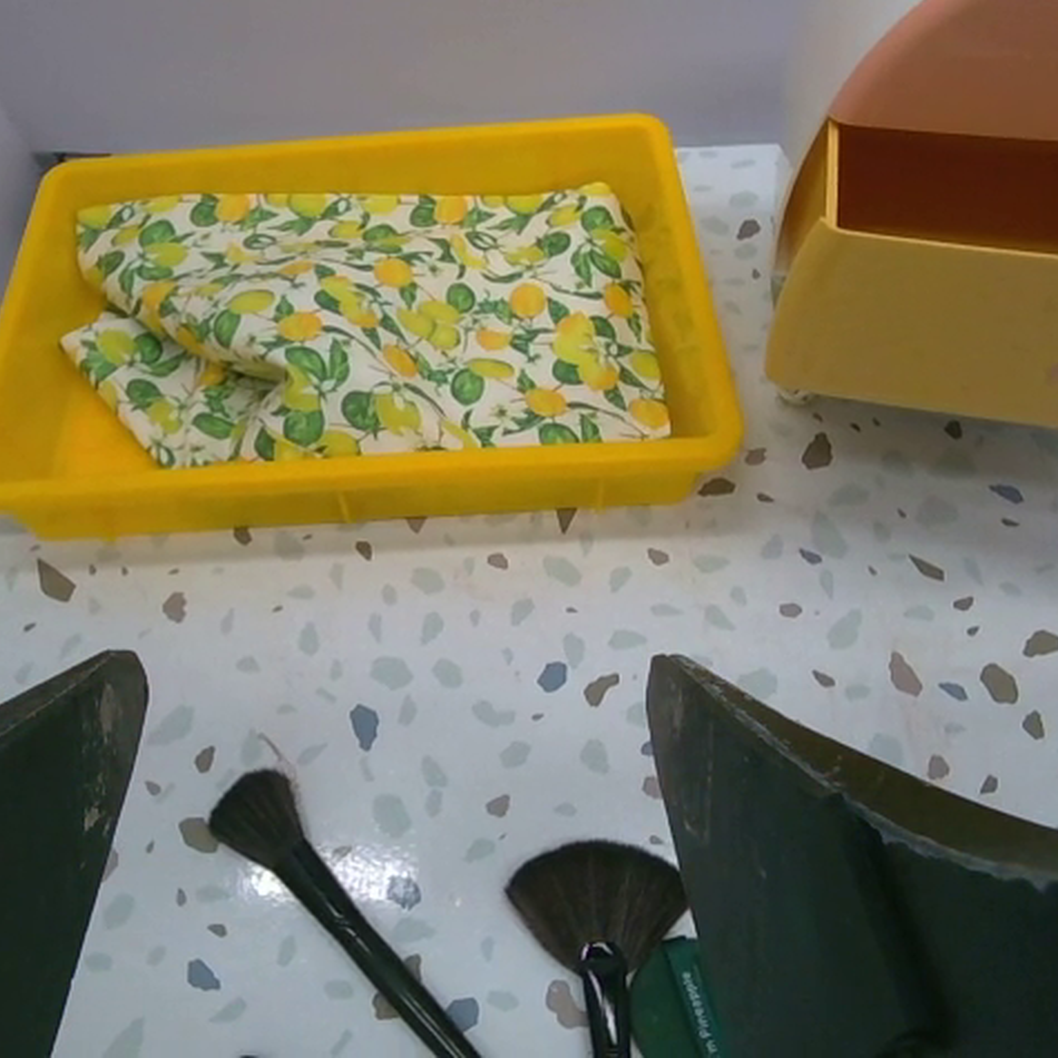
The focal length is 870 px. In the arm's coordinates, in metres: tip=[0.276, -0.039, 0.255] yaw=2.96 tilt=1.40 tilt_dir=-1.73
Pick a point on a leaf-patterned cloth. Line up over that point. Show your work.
Leaf-patterned cloth: pixel (384, 324)
Going straight down, the gripper lands at: (471, 905)
Offset right in the picture ~ -0.037 m
Offset up in the picture ~ 0.275 m
Picture right, in the arm's axes = (cos(yaw), sin(yaw)) = (cos(2.96), sin(2.96)) = (-0.984, 0.181)
Picture up, in the arm's axes = (-sin(yaw), cos(yaw)) = (-0.181, -0.984)
Move = offset right * picture right + offset up * picture up = -0.037 * (-0.984, 0.181) + 0.275 * (-0.181, -0.984) = (-0.013, -0.277) m
Target = tip + move = (0.276, -0.039) + (-0.013, -0.277) = (0.263, -0.316) m
Length of the move = sqrt((-0.013)**2 + (-0.277)**2) = 0.277 m
Already lined up (within 0.02 m)? 0.277 >= 0.02, so no
